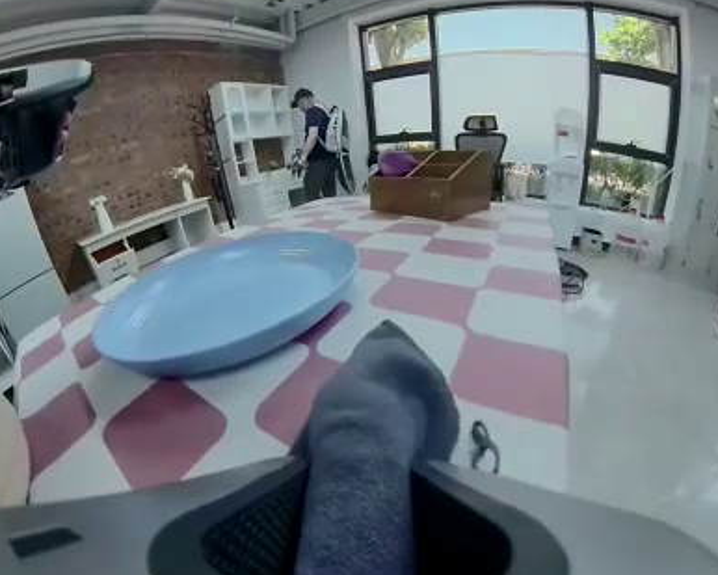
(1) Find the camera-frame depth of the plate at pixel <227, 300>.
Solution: Around 0.267 metres.
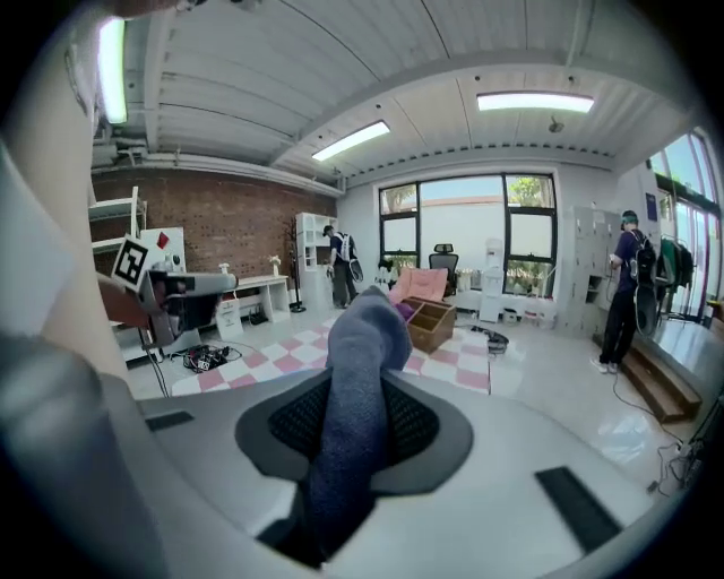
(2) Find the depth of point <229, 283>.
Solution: Around 0.222 metres.
